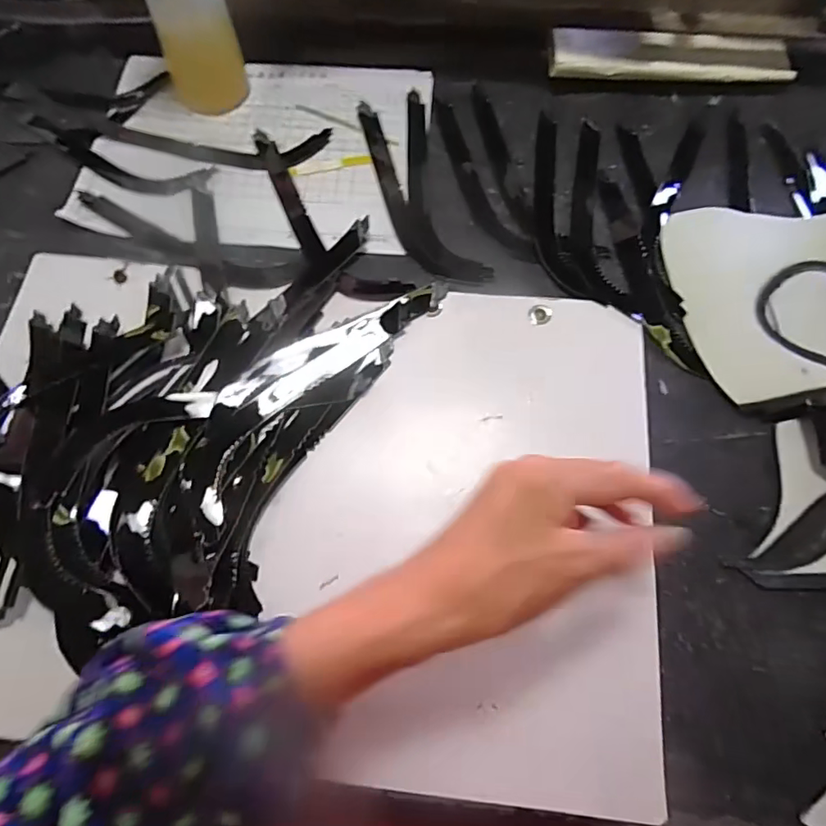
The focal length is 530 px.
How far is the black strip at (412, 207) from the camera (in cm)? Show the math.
Edges: (360, 103), (466, 283)
Real size ≈ 17.2 cm
Apparent size = √((466 - 360)² + (283 - 103)²) = 209 px
Depth = focal length × real size / apparent size = 530 × 17.2 / 209 = 43.6 cm
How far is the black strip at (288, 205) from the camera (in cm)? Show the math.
Edges: (259, 129), (318, 261)
Real size ≈ 11.9 cm
Apparent size = √((318 - 259)² + (261 - 129)²) = 145 px
Depth = focal length × real size / apparent size = 530 × 11.9 / 145 = 43.5 cm
